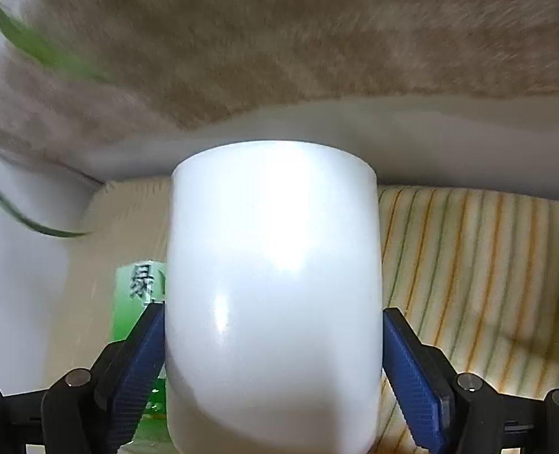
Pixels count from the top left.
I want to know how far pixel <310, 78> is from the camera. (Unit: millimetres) 134 millimetres
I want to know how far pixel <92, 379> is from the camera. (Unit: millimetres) 71 millimetres
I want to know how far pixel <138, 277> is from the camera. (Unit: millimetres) 205 millimetres
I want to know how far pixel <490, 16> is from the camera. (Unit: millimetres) 73 millimetres
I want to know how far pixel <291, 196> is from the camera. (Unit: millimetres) 88 millimetres
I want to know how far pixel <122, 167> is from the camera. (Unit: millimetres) 334 millimetres
